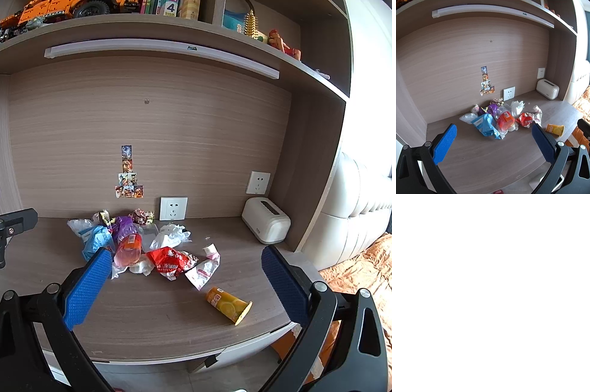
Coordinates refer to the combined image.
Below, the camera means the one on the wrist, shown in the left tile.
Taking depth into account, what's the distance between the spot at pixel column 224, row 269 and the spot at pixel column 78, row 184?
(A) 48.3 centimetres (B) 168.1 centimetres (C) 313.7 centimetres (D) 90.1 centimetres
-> A
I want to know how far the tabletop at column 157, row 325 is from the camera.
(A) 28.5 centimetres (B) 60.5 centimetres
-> A
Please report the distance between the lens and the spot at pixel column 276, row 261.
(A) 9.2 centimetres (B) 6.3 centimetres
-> A
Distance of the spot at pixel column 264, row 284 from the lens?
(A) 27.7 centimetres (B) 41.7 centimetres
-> B
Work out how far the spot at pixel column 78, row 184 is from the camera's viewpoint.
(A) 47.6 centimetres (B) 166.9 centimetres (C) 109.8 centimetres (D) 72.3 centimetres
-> A
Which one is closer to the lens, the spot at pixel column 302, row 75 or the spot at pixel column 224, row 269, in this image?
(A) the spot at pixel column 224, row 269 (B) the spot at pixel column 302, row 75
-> B
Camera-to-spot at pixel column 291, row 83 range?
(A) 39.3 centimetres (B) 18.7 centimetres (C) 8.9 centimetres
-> A
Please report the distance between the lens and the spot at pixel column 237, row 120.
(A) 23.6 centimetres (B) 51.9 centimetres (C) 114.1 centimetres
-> B
